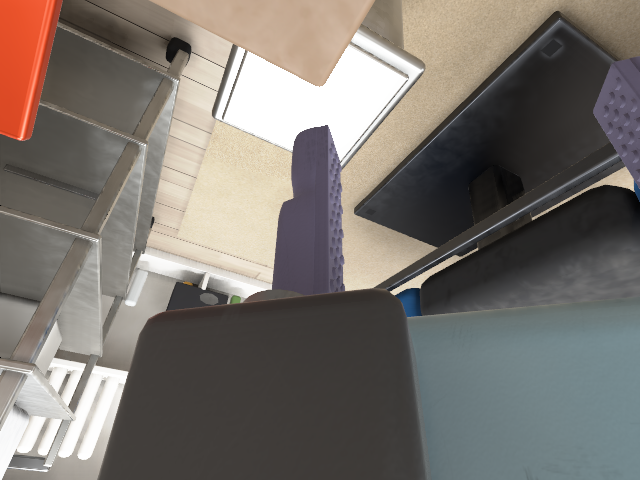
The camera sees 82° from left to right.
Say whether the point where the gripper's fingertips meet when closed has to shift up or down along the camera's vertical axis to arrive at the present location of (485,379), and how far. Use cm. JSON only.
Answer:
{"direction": "down", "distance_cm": 4.9}

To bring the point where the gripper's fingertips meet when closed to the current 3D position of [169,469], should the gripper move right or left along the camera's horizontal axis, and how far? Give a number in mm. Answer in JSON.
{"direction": "left", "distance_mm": 19}

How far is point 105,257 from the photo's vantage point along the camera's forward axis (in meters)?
1.542

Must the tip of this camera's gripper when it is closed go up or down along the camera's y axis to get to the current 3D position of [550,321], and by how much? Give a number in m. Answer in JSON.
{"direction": "down", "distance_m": 0.042}

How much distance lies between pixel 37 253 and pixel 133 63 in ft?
1.967

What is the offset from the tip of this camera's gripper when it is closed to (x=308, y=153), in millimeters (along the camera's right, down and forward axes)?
(-8, 6, -12)

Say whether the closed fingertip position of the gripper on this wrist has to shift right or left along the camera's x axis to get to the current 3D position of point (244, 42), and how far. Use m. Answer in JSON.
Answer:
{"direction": "left", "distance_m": 0.086}

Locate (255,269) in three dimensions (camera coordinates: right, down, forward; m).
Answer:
(-0.453, 0.207, 2.591)

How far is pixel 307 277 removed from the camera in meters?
0.081

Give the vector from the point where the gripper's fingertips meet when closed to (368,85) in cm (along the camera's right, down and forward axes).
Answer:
(9.1, -27.5, 61.4)

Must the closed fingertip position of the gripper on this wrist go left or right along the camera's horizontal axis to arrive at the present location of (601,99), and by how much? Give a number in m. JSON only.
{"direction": "right", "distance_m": 0.070}

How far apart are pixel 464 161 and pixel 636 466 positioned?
62.82 inches

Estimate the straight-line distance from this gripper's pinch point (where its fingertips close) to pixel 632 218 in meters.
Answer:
0.821

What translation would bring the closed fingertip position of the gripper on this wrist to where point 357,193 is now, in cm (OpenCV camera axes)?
(17.6, -19.5, 167.1)

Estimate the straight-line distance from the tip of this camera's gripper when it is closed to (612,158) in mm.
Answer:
848

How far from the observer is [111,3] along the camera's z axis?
1159 mm

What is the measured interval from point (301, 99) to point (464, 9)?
0.657m

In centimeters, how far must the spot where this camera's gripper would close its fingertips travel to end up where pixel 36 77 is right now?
24.2

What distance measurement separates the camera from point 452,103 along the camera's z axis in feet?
4.344

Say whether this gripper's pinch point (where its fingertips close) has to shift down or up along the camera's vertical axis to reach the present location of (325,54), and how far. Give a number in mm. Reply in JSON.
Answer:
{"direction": "up", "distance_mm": 170}
